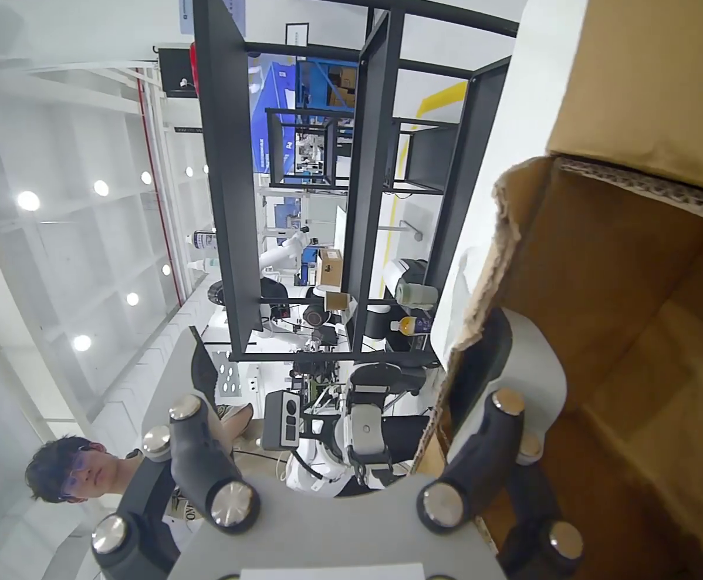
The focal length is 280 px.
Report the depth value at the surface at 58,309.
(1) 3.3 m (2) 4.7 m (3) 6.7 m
(1)
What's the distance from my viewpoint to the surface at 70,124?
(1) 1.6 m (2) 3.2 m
(2)
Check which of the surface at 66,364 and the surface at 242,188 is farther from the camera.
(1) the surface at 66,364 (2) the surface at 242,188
(1)
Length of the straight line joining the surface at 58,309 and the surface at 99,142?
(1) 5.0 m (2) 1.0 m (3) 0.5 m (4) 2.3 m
(4)
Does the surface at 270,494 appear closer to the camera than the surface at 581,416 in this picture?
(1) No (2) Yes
(2)
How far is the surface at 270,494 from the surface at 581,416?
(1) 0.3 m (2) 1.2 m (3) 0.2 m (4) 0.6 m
(1)
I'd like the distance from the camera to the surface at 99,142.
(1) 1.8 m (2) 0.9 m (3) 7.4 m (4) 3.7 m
(4)
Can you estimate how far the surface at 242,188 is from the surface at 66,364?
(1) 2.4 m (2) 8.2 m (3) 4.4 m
(3)
